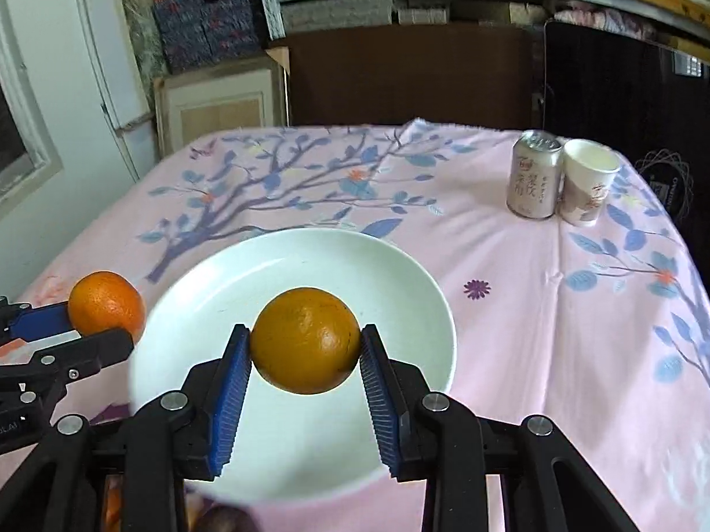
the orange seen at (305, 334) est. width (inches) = 1.4
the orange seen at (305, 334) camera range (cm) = 10.6
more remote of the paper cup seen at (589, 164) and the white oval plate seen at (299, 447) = paper cup
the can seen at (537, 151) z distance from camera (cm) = 31.8
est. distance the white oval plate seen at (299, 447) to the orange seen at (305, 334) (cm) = 15.7
